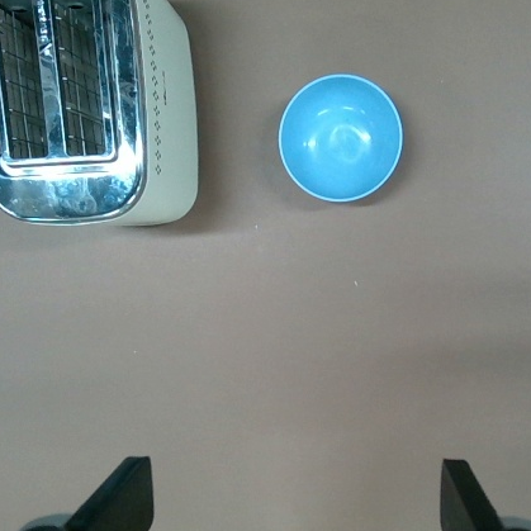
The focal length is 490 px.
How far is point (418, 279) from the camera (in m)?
0.600
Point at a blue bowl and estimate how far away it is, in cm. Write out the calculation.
Position in the image: (341, 123)
Endpoints: (340, 75), (340, 200)
Size in the image = 200 - 75 = 125 px
Physical size: about 13.5 cm
Distance from the camera = focal length * physical size / size in the image = 490 * 13.5 / 125 = 52.9 cm
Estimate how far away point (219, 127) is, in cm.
58.6
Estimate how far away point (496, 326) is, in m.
0.604
